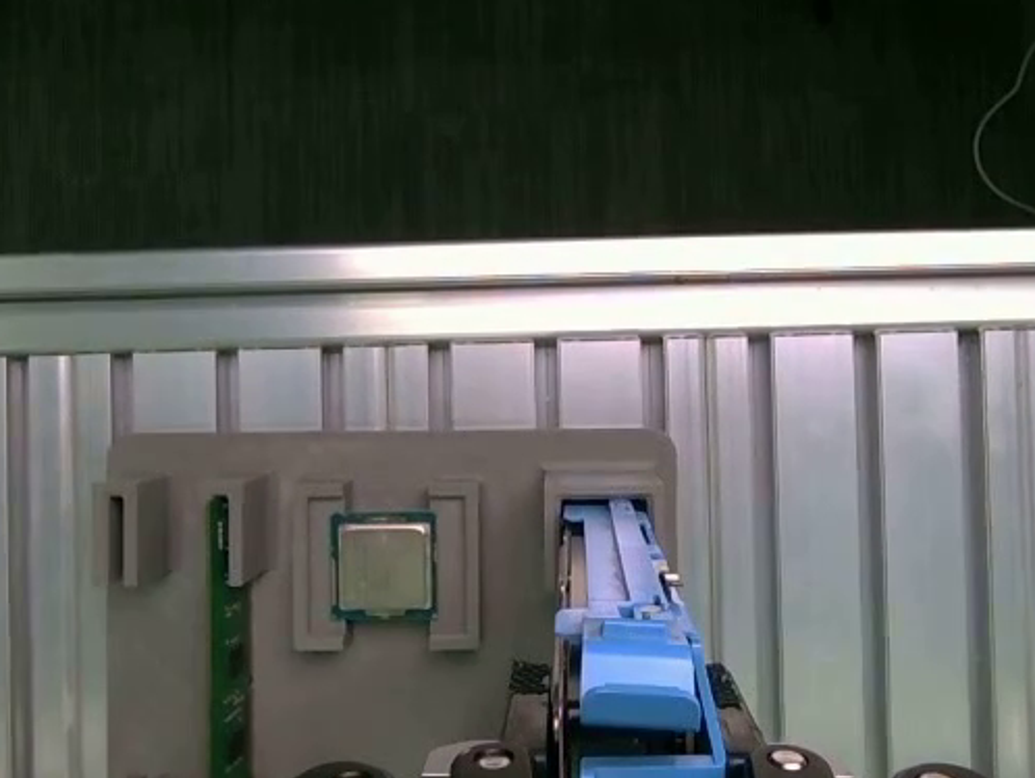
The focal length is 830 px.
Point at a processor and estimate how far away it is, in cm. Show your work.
Location: (383, 566)
Endpoints: (383, 512), (383, 618)
Size in the image = 618 - 512 = 106 px
True size: about 3.6 cm
Depth = focal length * true size / size in the image = 830 * 3.6 / 106 = 28.2 cm
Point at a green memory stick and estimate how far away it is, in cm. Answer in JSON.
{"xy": [225, 647], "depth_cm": 27.5}
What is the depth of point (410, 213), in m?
1.12
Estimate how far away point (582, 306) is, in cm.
30.5
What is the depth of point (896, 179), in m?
1.14
